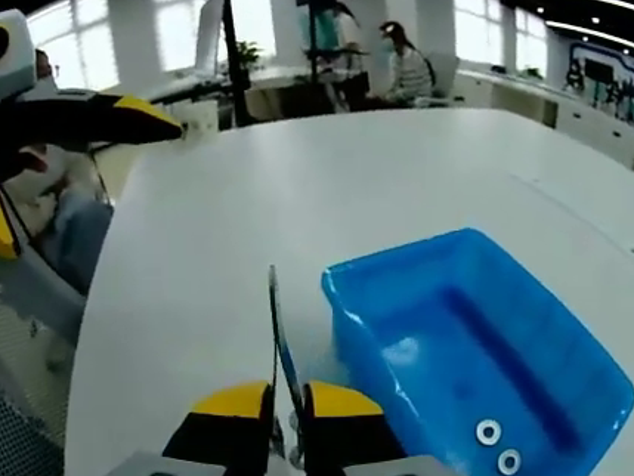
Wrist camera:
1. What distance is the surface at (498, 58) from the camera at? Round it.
around 4.33m
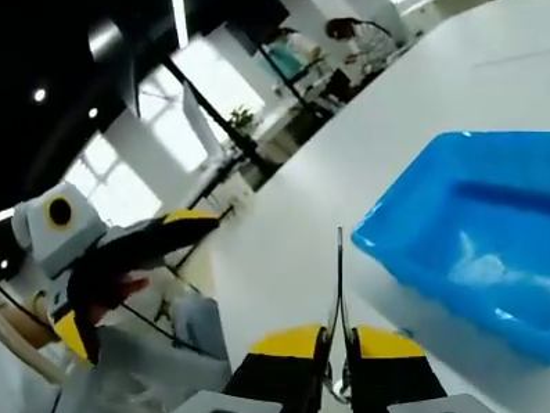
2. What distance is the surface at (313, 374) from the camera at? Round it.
around 0.07m
